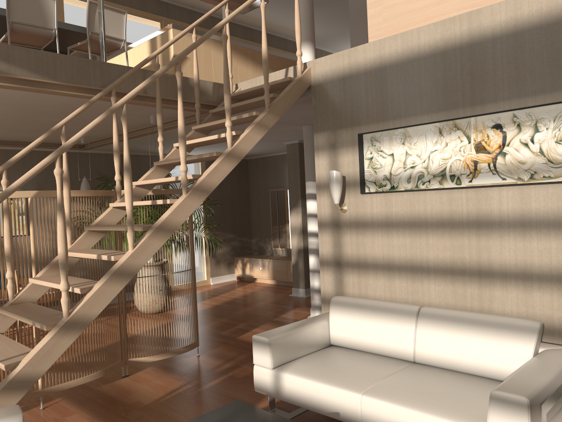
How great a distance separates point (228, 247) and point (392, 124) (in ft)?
20.1

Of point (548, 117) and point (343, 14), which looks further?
point (343, 14)

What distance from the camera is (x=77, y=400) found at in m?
3.80

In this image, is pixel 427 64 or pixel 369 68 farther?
pixel 369 68

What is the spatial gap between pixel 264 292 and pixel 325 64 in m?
4.74

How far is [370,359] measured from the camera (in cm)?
324

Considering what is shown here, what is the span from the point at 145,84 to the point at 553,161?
259 cm

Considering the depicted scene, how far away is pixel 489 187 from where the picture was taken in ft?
10.7

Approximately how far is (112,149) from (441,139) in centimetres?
545

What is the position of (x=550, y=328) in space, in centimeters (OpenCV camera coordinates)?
(168, 73, 304)

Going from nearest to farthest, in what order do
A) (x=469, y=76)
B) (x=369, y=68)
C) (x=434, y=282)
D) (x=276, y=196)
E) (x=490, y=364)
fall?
(x=490, y=364) → (x=469, y=76) → (x=434, y=282) → (x=369, y=68) → (x=276, y=196)

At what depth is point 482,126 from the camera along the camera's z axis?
10.7 feet

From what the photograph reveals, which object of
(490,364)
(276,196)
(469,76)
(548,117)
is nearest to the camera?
(490,364)

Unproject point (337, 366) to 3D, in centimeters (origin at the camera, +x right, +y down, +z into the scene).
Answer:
(36, 100, 312)

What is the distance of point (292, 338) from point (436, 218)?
4.41ft

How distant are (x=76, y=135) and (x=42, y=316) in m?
1.12

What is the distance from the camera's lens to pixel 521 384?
2.24 meters

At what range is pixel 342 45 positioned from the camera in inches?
452

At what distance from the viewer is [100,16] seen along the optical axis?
4.05 meters

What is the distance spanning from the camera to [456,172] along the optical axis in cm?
339

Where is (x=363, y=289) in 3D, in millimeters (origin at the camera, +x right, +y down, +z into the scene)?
(679, 643, 4001)

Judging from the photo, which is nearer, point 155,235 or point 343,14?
point 155,235

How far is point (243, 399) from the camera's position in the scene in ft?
12.0
